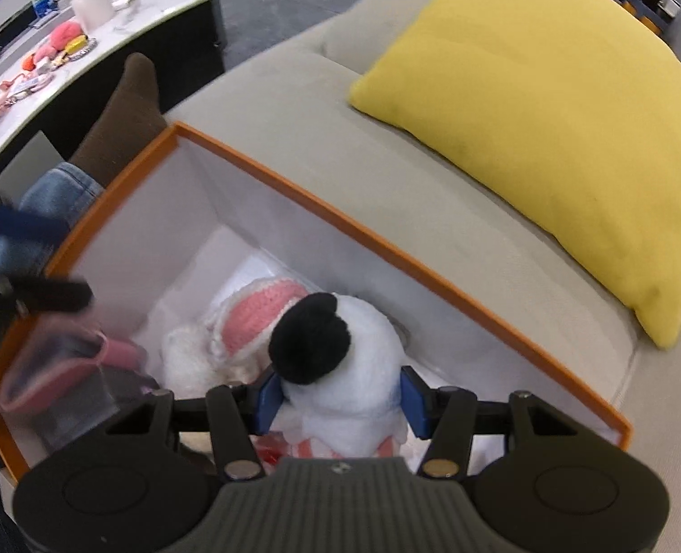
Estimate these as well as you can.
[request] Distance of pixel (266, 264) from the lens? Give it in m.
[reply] Pixel (266, 264) sits about 0.250 m away.
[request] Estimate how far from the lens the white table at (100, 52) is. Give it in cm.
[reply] Approximately 41.9 cm.
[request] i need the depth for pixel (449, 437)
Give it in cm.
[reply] It's roughly 6.6 cm from the lens.
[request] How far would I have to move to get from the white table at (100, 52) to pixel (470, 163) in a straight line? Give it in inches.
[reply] That's roughly 27.2 in.
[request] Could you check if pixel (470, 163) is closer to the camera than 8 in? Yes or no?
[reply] No
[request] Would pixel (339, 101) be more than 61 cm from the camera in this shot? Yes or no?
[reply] No
